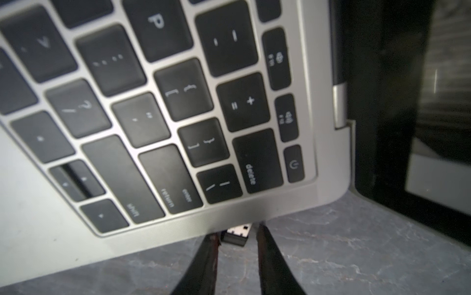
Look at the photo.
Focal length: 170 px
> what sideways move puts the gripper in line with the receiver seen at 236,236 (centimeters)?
left by 0.1 cm
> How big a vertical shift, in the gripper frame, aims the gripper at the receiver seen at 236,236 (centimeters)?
up by 0.4 cm
